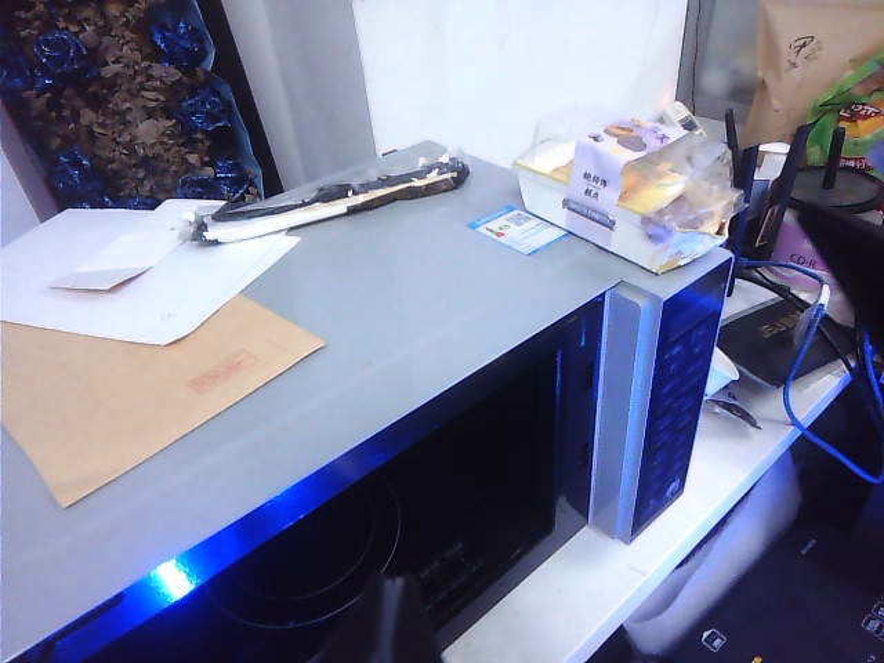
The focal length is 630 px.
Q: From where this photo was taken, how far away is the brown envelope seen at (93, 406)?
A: 32.0 centimeters
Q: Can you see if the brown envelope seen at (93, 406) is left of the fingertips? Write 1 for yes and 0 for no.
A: 1
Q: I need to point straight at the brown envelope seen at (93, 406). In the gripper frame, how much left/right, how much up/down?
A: left: 17.6 centimeters and down: 10.9 centimeters
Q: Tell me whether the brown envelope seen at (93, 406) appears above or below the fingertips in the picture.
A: above
